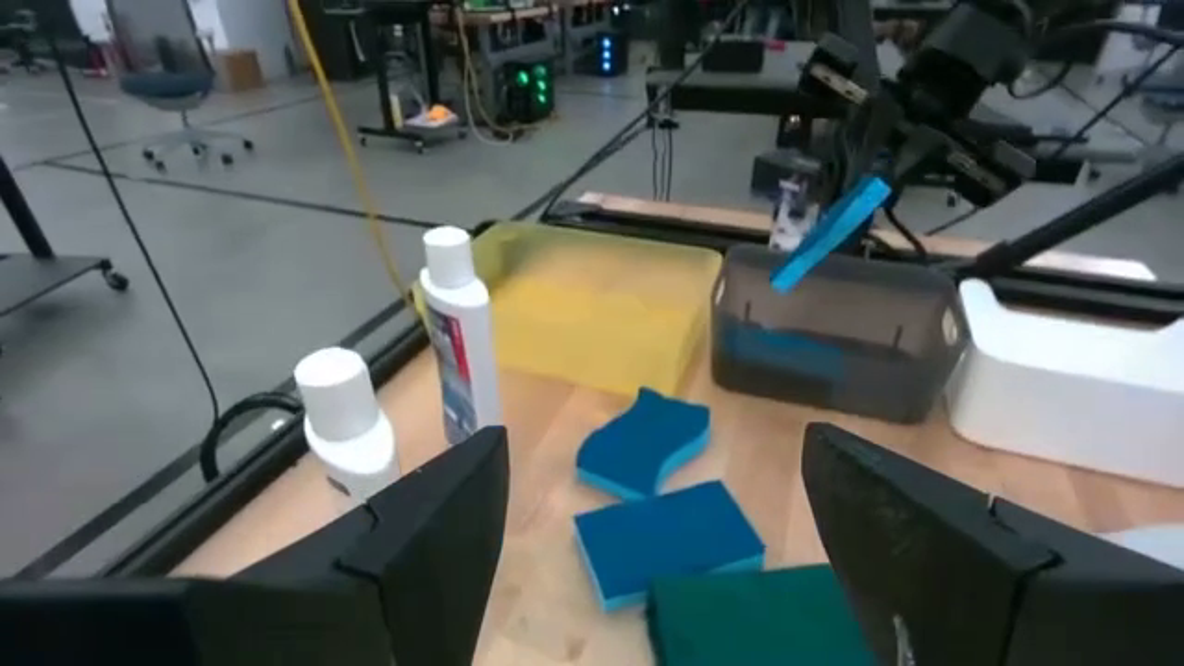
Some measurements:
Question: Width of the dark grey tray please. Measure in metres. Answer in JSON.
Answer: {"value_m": 0.18}

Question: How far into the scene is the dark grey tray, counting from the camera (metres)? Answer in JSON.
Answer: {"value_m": 0.47}

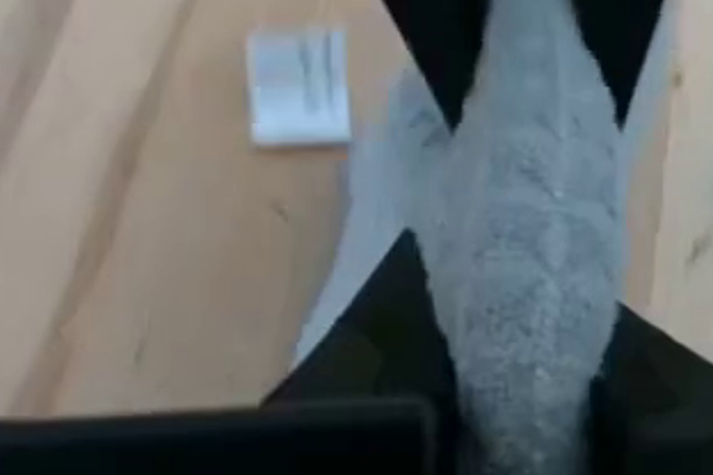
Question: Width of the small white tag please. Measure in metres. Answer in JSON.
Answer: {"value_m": 0.04}

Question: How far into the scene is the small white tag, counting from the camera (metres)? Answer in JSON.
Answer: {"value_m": 0.26}

